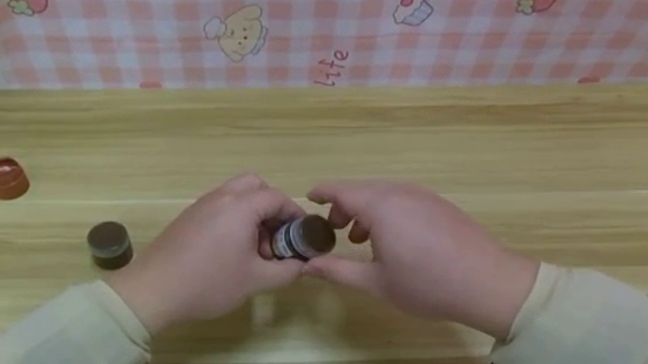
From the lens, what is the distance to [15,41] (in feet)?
1.930

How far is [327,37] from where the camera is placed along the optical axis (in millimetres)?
619

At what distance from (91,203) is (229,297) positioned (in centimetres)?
24.2

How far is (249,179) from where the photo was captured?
432 mm

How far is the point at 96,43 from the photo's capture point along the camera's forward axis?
601 millimetres

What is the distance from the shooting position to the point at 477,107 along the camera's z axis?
0.680m

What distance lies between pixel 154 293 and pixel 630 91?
60.7cm

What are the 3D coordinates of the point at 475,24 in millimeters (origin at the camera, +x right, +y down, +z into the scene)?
(159, -186, 625)

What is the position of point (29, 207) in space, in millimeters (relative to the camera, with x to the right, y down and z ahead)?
(-275, 27, 529)

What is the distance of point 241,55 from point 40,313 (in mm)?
388

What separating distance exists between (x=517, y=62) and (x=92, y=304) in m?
0.541

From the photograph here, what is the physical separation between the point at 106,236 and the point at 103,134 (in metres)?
0.176

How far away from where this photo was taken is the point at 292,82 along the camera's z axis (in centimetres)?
66.4

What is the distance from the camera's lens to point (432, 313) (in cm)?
35.5

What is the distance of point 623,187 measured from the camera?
0.604 meters

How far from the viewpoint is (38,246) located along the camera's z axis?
0.500 m

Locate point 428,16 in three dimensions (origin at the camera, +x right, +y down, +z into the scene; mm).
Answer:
(107, -191, 608)

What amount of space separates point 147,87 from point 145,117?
0.162ft
